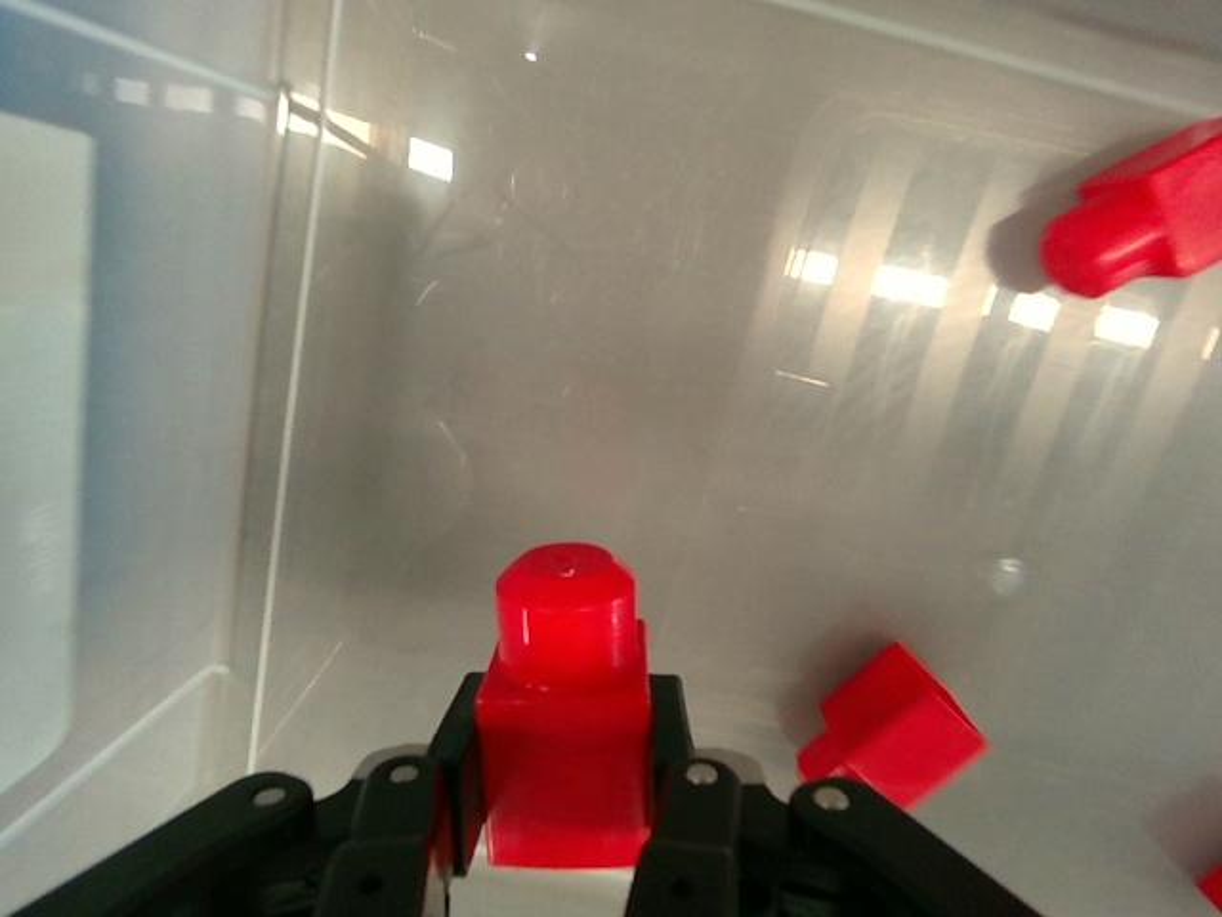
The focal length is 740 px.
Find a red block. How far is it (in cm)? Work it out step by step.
Location: (564, 642)
Endpoints: (563, 543), (563, 868)
Size in pixels = 868 - 543 = 325 px
True size ~ 6.0 cm
Distance from the camera = focal length * true size / size in pixels = 740 * 6.0 / 325 = 13.7 cm
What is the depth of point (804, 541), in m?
0.25
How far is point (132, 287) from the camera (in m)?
0.22
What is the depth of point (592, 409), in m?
0.23
